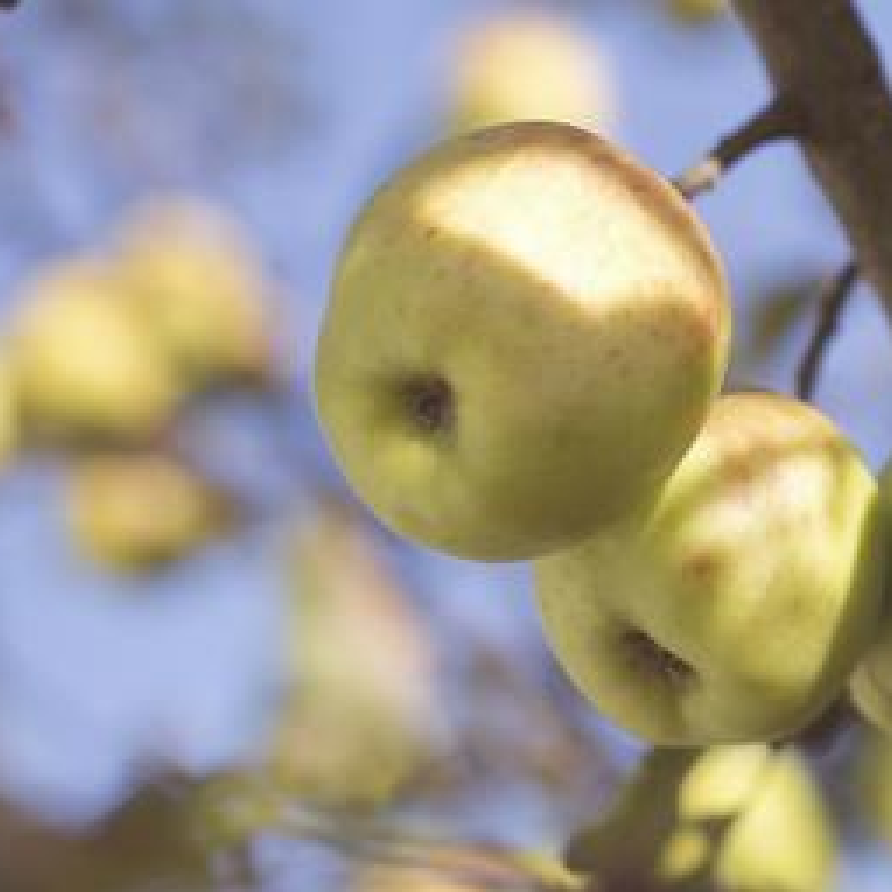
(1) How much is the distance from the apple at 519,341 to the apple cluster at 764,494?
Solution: 0.057 m
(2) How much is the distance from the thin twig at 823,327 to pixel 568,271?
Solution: 0.110 m
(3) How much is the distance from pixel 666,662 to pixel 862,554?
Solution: 0.041 m
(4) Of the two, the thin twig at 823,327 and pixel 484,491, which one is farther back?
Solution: The thin twig at 823,327
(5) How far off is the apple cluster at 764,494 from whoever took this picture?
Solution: 0.705 m
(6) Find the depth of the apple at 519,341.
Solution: 0.673 m
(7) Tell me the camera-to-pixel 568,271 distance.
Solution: 0.683 m
